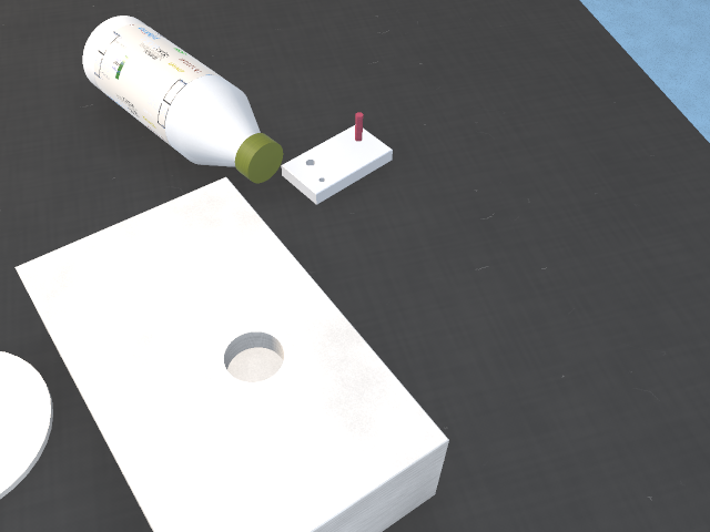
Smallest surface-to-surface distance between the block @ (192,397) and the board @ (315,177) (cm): 6.2 centimeters
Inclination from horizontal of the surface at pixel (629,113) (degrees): 0°
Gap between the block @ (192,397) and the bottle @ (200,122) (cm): 3.4 centimeters
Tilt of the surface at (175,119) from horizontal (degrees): 58°
